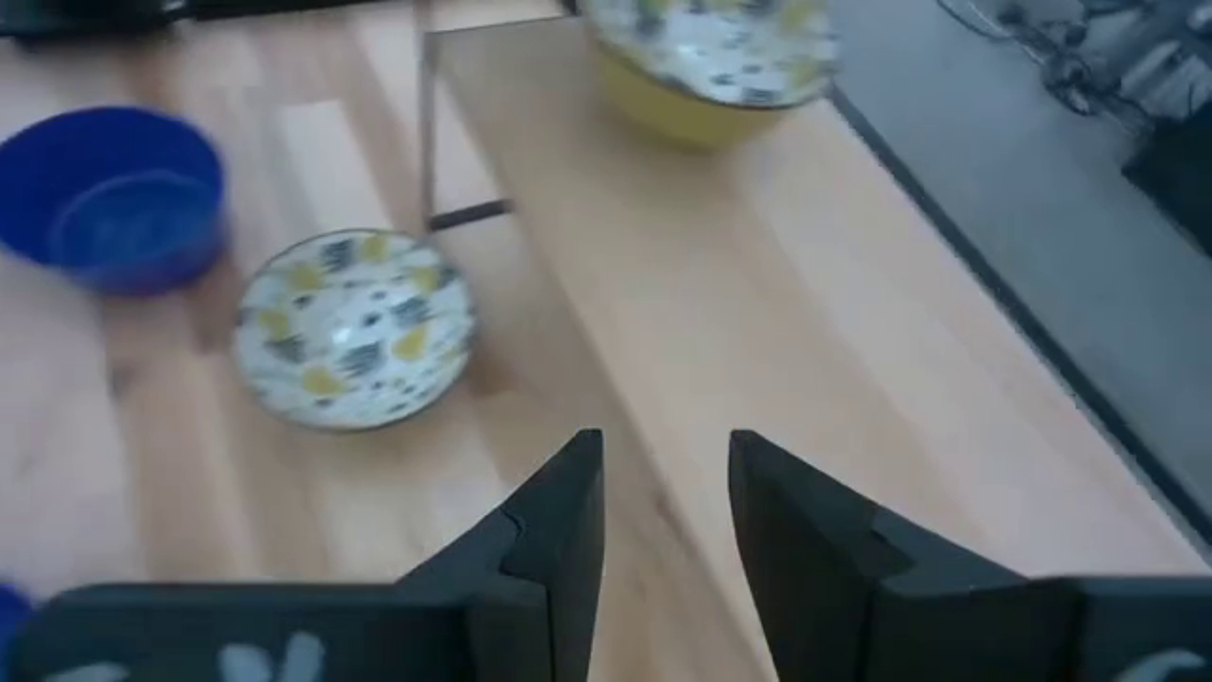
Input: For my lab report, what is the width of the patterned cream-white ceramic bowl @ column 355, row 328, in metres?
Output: The patterned cream-white ceramic bowl @ column 355, row 328: about 0.117 metres.
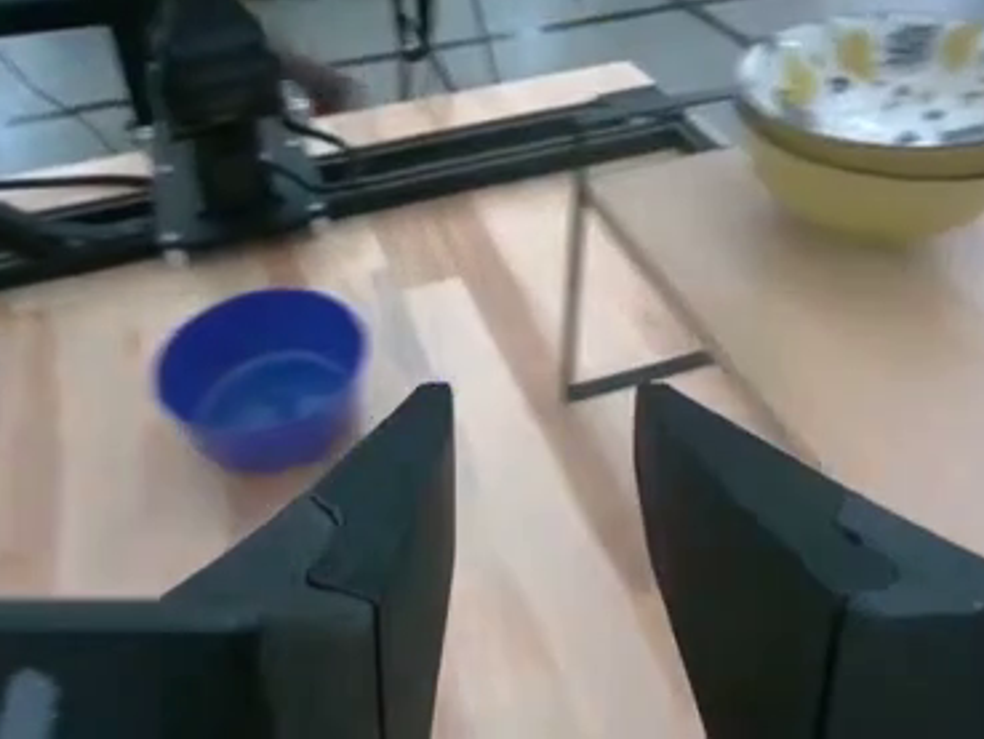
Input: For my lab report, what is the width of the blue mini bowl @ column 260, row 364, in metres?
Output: The blue mini bowl @ column 260, row 364: about 0.114 metres.
